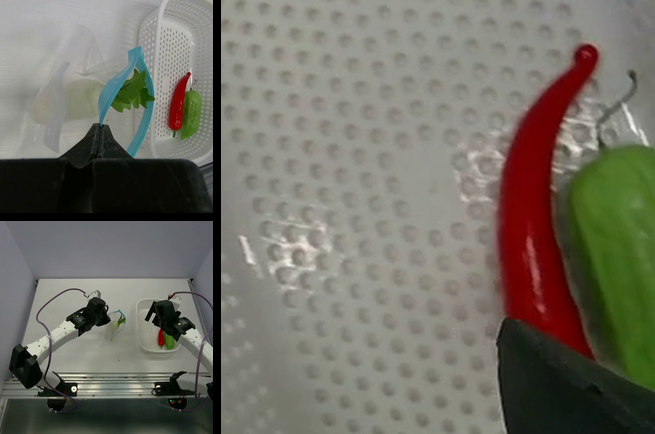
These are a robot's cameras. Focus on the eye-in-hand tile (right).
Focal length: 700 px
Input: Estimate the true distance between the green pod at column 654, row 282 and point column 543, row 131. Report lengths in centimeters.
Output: Estimated: 7.8 cm.
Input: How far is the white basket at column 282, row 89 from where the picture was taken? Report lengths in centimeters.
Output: 32.7 cm, roughly.
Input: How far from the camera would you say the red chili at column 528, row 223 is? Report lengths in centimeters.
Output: Looks like 29.4 cm.
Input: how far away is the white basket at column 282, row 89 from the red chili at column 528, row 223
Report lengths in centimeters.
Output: Straight line: 13.1 cm.
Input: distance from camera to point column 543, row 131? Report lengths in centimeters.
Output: Estimated at 30.5 cm.
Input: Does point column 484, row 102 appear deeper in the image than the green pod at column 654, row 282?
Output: yep
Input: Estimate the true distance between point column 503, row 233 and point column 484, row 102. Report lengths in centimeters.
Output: About 6.3 cm.
